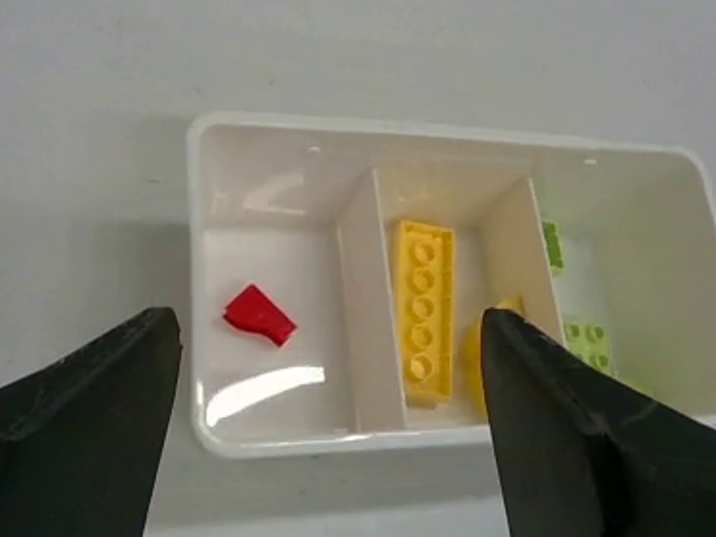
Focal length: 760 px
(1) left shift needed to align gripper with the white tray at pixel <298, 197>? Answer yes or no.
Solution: yes
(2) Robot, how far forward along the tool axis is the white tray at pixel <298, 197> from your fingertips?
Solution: roughly 174 mm
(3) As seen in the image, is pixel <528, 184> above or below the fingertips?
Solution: above
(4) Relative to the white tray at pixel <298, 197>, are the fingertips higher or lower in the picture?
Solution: lower
